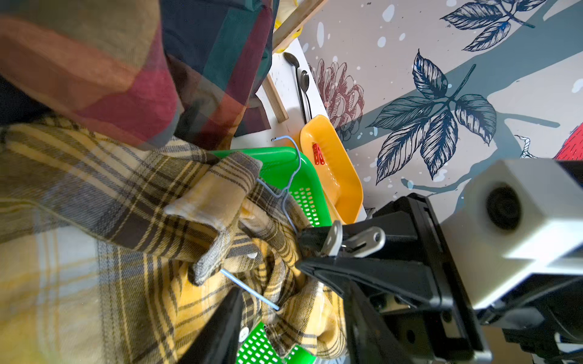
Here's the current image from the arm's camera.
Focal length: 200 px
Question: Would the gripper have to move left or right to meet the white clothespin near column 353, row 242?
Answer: right

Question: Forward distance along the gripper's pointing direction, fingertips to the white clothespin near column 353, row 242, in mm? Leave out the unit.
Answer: 41

